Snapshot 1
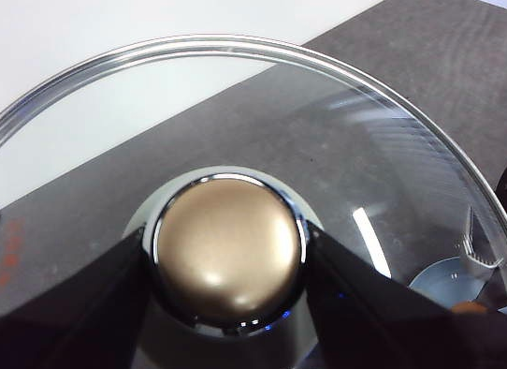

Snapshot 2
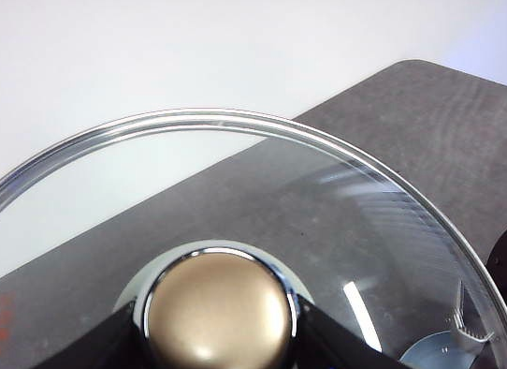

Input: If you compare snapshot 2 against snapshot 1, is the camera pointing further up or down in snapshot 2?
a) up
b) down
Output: a
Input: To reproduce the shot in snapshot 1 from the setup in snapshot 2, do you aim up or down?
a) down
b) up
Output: a
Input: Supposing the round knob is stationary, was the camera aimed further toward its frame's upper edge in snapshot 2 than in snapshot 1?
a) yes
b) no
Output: a
